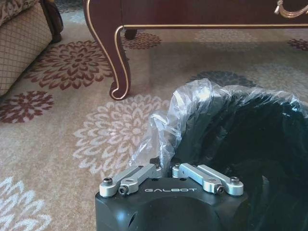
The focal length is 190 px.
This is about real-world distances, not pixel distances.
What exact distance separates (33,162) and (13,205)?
0.137 metres

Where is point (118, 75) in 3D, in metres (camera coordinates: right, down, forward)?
(-0.147, -0.173, 0.767)

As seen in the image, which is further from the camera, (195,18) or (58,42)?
(58,42)

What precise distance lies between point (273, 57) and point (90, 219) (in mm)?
1292

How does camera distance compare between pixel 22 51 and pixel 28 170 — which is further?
pixel 22 51

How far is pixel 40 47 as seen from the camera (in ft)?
3.510

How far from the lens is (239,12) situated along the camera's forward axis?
618 millimetres

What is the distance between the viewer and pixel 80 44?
1.281 m

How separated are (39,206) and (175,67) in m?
0.877

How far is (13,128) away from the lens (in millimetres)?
715

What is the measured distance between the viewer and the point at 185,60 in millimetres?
1131

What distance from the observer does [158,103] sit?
2.735 ft

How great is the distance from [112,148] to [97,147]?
0.168 feet

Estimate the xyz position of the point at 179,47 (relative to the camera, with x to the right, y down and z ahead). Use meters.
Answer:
(0.164, -0.466, 1.256)

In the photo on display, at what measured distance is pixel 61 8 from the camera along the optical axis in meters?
1.911

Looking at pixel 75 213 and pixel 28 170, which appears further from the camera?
pixel 28 170

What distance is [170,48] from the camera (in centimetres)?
124.8
